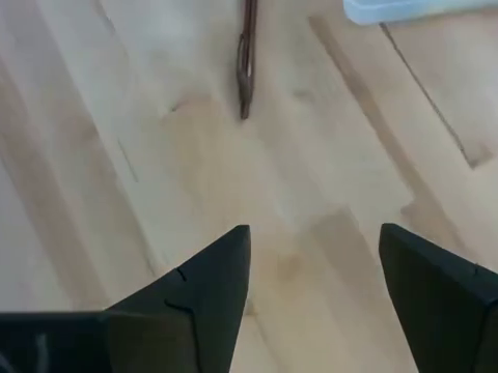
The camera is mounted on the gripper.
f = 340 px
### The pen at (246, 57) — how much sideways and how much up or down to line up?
left by 4.5 cm, then up by 5.7 cm

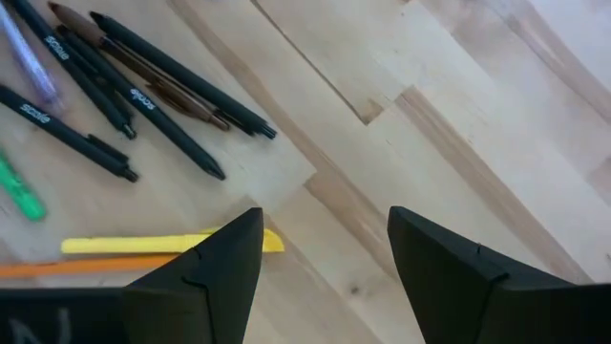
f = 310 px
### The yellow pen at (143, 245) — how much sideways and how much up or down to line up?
left by 11.1 cm, then down by 5.5 cm

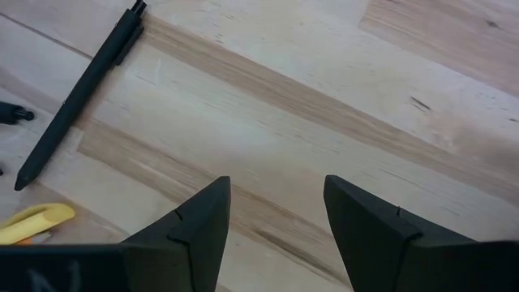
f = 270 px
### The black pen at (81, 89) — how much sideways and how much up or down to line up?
left by 12.3 cm, then up by 3.1 cm

